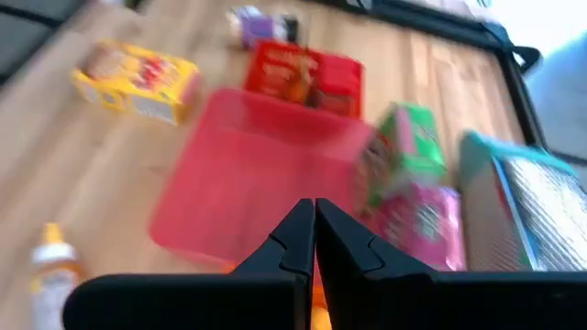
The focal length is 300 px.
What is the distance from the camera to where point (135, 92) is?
1.115 ft

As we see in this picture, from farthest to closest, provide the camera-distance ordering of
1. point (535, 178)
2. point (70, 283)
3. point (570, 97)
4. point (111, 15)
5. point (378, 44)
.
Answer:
point (570, 97) > point (378, 44) > point (111, 15) > point (535, 178) > point (70, 283)

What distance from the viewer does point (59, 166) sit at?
12.71 inches

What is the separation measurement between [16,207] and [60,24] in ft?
0.943

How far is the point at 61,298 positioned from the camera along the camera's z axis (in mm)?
237

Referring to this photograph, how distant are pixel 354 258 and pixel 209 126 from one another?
1.043ft

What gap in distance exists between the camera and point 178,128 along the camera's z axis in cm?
37.5

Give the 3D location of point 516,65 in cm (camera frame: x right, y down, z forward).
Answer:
(43.0, -18.5, 56.3)

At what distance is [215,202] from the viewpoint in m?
0.334

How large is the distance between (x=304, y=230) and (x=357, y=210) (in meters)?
0.281

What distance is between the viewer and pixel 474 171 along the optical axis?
1.186 ft

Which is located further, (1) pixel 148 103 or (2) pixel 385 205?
(1) pixel 148 103

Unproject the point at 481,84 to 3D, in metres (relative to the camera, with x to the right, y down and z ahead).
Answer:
(0.341, -0.140, 0.534)

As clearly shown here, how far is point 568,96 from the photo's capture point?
202.0 cm

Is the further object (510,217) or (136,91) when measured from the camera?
(136,91)

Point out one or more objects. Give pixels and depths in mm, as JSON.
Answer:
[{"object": "green box", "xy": [404, 151], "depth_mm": 260}, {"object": "pink tray", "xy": [248, 183], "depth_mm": 353}, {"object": "pink box", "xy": [423, 224], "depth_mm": 221}]

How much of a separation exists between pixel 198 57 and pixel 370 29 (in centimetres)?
32.4

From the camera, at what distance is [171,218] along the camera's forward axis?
29.4cm
